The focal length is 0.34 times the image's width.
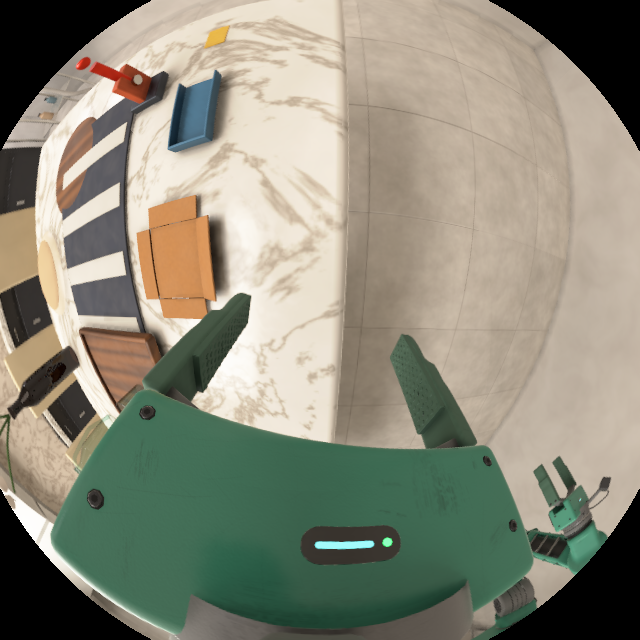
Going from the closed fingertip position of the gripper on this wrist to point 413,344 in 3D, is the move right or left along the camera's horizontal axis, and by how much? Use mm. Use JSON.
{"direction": "right", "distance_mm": 58}

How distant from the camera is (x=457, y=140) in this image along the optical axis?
705 mm

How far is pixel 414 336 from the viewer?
1.178m

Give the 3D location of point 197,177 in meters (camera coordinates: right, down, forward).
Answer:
(-0.174, -0.203, 0.229)

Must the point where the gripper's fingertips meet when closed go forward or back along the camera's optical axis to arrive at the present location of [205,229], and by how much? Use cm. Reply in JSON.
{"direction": "forward", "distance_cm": 9.5}

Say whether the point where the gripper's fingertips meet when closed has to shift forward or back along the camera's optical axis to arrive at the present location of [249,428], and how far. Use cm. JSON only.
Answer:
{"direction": "back", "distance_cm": 10.3}

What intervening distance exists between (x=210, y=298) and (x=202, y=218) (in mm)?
114

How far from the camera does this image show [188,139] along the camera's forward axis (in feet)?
0.599

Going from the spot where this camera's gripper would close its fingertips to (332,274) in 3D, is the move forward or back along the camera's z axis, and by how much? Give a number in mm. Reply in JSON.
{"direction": "forward", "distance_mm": 138}

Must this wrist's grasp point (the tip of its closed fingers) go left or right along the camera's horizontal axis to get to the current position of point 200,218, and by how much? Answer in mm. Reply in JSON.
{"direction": "left", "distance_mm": 165}

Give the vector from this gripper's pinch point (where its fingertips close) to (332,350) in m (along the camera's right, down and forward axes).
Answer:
(0.016, 0.041, 0.187)

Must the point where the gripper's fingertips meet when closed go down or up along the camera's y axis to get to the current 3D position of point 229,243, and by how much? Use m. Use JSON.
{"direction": "up", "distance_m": 0.112}

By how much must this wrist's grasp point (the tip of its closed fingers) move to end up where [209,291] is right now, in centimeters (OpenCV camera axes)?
(-16.0, -4.7, 13.4)

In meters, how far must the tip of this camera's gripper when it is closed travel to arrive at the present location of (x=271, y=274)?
0.171

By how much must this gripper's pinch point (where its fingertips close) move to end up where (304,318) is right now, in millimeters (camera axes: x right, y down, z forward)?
(-26, -8, 166)

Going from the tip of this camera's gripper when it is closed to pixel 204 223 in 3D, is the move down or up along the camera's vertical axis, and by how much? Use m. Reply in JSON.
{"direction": "up", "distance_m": 0.133}

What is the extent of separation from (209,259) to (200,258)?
0.027 meters

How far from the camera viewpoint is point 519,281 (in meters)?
0.988

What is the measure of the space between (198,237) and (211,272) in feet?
0.187

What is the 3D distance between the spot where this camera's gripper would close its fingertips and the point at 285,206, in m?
0.189
